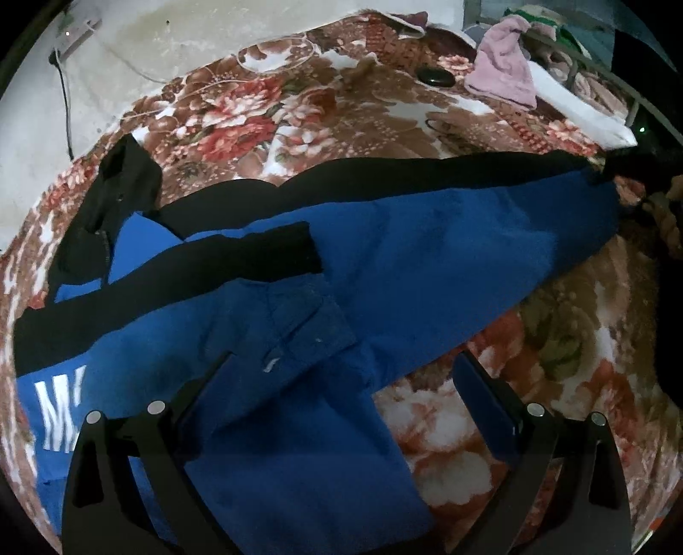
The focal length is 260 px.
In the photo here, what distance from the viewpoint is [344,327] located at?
17.2 centimetres

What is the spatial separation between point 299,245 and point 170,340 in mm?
128

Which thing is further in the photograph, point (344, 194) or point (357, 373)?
point (344, 194)

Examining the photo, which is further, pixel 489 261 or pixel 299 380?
pixel 489 261

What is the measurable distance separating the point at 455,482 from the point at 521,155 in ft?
1.245

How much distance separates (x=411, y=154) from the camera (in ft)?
0.966

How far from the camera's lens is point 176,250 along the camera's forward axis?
0.641 ft

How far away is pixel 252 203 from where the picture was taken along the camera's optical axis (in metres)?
0.239

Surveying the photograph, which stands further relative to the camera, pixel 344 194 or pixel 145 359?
pixel 344 194

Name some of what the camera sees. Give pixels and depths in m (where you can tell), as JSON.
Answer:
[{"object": "floral blanket", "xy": [256, 115], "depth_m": 0.383}, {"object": "pale wall", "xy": [171, 38]}, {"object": "blue garment", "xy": [427, 255], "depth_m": 0.202}, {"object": "pink cloth", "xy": [504, 72]}]

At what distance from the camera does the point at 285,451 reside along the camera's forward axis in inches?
5.04

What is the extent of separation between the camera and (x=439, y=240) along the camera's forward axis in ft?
0.685

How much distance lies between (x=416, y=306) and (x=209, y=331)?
150mm

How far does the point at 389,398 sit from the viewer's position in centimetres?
16.3

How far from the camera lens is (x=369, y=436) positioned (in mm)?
135

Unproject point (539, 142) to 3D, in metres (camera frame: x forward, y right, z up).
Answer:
(0.317, 0.336, 0.241)

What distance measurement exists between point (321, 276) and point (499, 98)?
55.4cm

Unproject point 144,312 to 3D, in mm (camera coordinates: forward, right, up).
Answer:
(178, -176, -27)
